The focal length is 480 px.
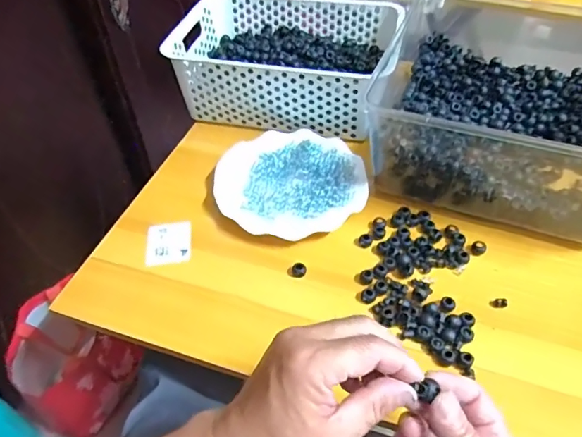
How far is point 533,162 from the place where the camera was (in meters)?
0.619

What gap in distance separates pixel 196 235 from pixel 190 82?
22.5 cm

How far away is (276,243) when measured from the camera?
55.0 centimetres

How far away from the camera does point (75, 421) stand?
82.7 centimetres

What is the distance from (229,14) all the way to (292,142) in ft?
0.911

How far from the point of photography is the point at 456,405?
12.30 inches

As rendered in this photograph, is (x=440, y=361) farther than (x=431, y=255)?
No

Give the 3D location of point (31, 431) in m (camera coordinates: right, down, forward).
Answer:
(-0.455, 0.372, 0.848)

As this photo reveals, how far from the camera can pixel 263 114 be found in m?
0.671

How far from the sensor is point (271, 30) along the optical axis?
2.545 ft

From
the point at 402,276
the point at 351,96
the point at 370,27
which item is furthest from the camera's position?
the point at 370,27

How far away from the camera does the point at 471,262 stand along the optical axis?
526 mm

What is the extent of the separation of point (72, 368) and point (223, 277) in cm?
37.8

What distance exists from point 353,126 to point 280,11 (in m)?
0.249

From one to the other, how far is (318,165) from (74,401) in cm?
56.3

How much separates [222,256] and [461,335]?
266 millimetres

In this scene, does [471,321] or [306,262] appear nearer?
[471,321]

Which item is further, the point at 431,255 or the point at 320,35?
the point at 320,35

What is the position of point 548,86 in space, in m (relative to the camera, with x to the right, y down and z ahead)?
(0.349, -0.179, 0.657)

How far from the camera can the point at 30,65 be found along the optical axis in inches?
30.20

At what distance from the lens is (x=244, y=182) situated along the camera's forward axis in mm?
610

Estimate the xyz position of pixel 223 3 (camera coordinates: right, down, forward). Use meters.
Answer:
(-0.107, -0.340, 0.765)

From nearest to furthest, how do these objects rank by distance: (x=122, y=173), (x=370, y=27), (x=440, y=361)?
(x=440, y=361), (x=370, y=27), (x=122, y=173)
